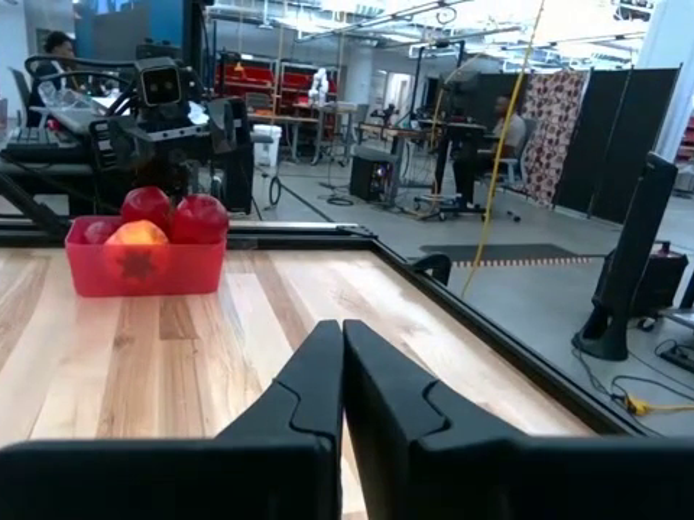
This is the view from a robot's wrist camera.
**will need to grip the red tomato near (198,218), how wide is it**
Maybe 6.5 cm.

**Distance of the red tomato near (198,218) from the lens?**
Its depth is about 55.8 cm.

